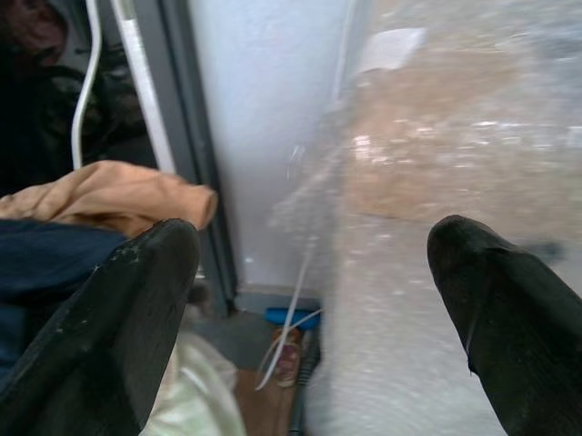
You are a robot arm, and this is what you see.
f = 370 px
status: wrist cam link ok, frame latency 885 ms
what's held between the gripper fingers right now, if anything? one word Nothing
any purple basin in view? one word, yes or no No
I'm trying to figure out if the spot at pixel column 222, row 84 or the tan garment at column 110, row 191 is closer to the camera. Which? tan garment at column 110, row 191
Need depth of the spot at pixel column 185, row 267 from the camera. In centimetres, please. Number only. 9.4
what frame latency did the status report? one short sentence The reported frame latency is 885 ms.
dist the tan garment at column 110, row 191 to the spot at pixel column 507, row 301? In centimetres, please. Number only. 38.9
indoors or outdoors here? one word Indoors
